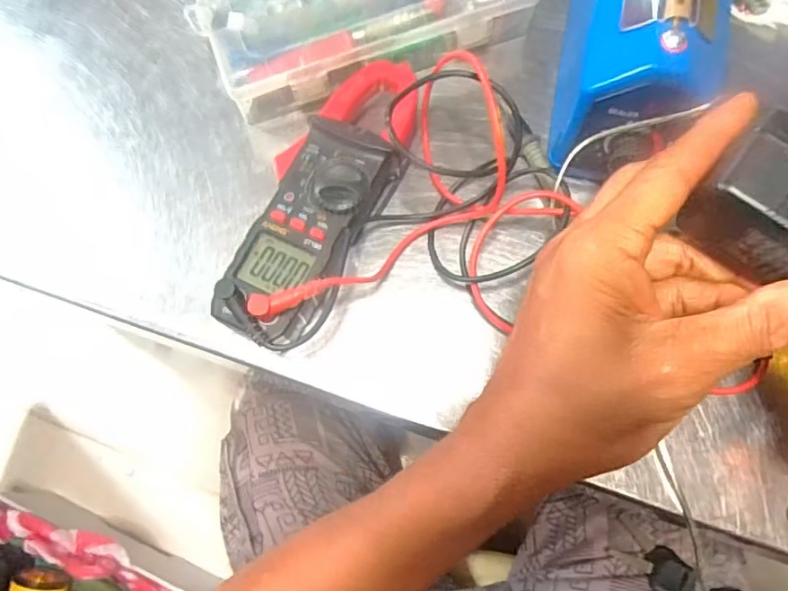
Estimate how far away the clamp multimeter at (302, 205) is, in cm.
30.6
